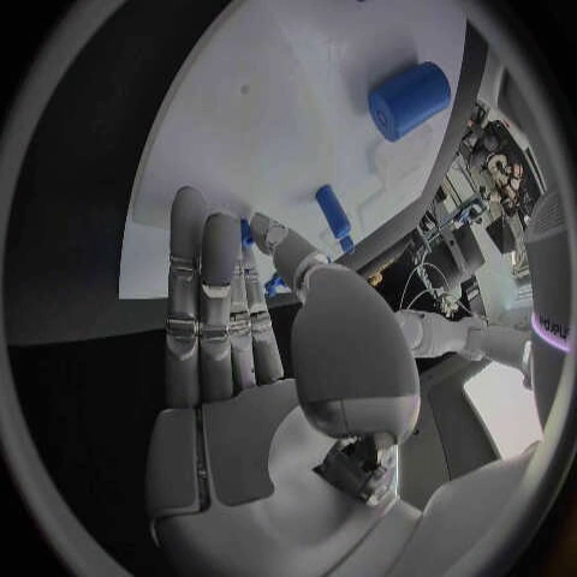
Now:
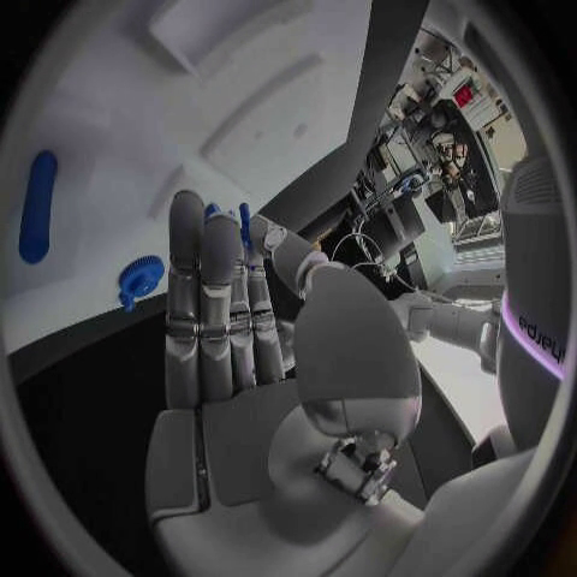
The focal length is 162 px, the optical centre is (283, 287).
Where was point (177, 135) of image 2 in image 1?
[357, 197]
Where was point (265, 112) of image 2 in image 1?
[390, 189]
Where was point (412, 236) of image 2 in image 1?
[473, 268]
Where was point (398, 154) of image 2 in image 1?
[456, 181]
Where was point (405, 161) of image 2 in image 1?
[464, 189]
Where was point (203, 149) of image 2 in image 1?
[360, 205]
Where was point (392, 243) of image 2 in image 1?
[454, 276]
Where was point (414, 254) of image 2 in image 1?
[476, 289]
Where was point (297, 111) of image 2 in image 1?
[402, 186]
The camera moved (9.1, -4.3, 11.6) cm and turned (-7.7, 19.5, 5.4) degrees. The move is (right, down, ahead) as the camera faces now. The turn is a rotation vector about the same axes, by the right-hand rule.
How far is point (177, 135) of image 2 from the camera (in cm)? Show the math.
Same point in image 1: (357, 197)
Lens distortion: too large to triangulate
Depth by eye: about 7.5 cm
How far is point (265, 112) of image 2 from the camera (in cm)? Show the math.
Same point in image 1: (390, 189)
Lens distortion: too large to triangulate
Depth by eye: about 10.3 cm
